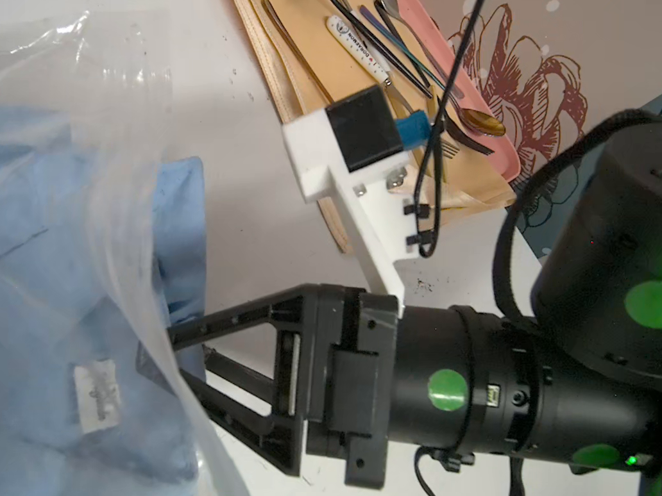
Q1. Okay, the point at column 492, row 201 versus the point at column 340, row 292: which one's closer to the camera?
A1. The point at column 340, row 292

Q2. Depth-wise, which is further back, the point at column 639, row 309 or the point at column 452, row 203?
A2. The point at column 452, row 203

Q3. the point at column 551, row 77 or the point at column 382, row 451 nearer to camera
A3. The point at column 382, row 451

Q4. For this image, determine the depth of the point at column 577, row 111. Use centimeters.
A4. 53.0cm

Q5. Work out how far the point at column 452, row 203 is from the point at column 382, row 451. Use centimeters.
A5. 33.3cm

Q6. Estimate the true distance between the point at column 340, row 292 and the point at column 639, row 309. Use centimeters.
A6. 8.6cm

